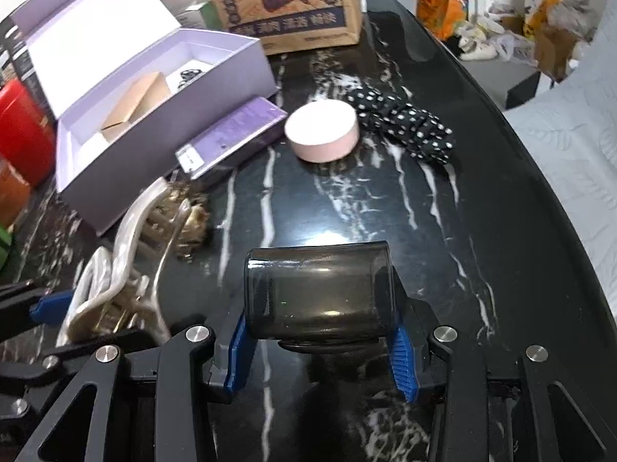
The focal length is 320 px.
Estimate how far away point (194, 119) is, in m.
0.252
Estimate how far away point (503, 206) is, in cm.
16.6
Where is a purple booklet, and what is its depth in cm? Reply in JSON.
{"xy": [255, 124], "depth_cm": 24.3}
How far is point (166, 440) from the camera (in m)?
0.041
